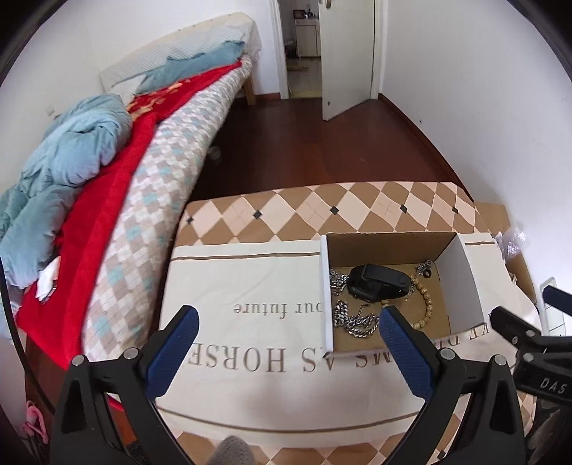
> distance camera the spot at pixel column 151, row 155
I'd estimate 45.2 cm.
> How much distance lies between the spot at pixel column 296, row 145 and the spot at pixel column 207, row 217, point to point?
Looks like 105.8 cm.
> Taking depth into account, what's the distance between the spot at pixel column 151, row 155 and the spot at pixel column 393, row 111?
Somewhere around 187.6 cm.
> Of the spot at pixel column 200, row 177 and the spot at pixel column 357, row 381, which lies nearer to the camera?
The spot at pixel column 357, row 381 is nearer the lens.
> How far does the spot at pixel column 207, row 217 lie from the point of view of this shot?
Somewhere near 35.0 cm.
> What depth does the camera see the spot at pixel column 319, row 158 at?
114.0 cm or so.
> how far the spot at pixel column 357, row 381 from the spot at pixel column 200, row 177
The distance is about 122.5 cm.
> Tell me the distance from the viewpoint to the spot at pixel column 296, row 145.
It's roughly 123.5 cm from the lens.
